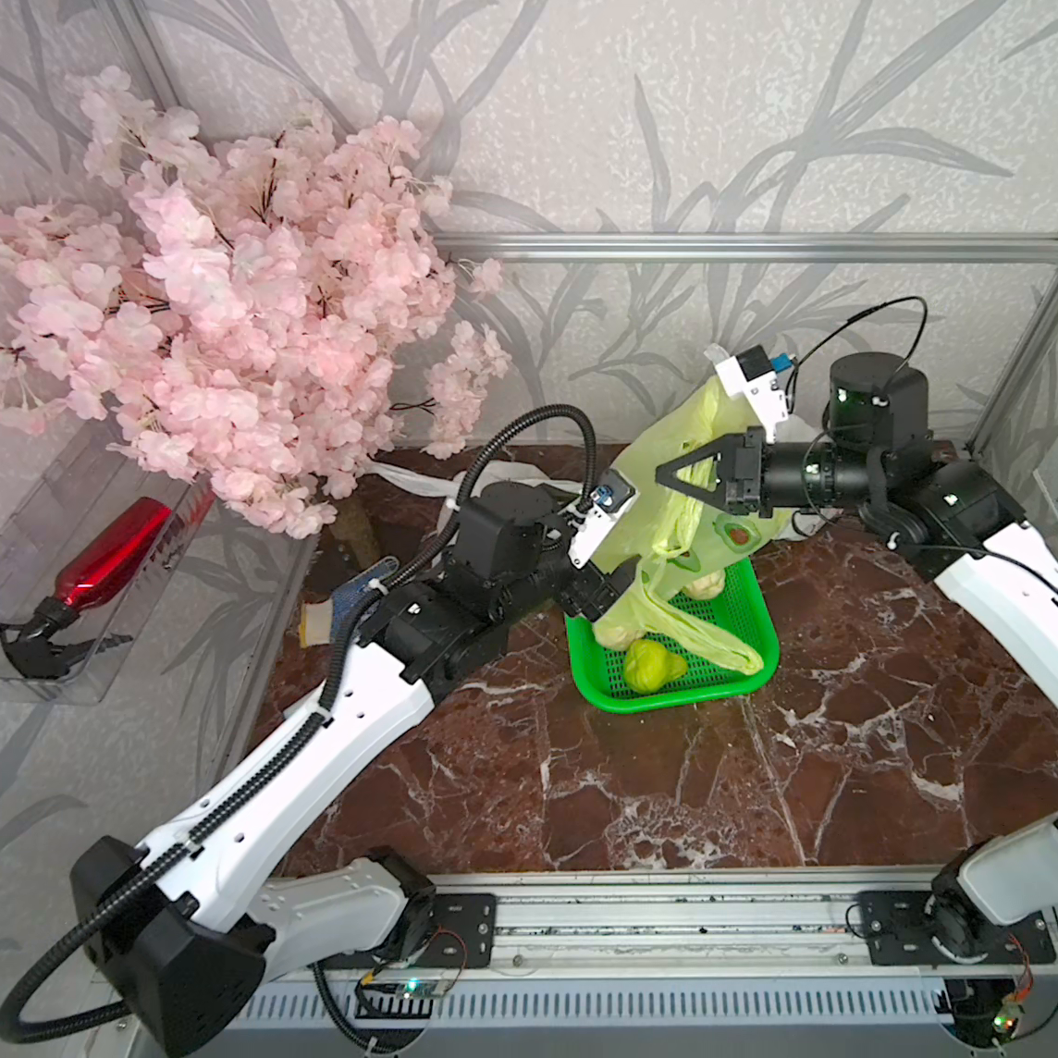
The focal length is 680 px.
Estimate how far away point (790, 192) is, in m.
0.93
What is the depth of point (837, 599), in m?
1.03
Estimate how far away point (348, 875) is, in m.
0.61
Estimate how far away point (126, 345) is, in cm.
58.8
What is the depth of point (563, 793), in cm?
84.7
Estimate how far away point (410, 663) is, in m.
0.48
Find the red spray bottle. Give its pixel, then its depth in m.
(110, 556), 0.640 m
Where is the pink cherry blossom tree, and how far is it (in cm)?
(234, 310), 54.7 cm
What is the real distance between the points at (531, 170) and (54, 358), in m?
0.58
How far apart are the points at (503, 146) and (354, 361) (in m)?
0.37
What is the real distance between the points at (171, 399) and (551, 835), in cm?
62.0
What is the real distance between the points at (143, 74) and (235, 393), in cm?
50.0
